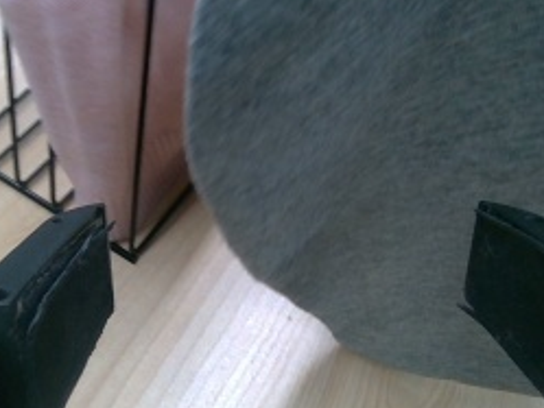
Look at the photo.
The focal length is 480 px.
I wonder if the pink sock @ <92, 62> is further away from the camera than the spot at <180, 42>. Yes or no? no
I wonder if the spot at <55, 1> is further away from the camera than the spot at <370, 404>. Yes or no? no
I wonder if the spot at <119, 380> is further away from the camera than the spot at <132, 12>. Yes or no? yes
I wonder if the spot at <44, 199> is further away from the camera than the spot at <16, 22>. Yes or no? yes
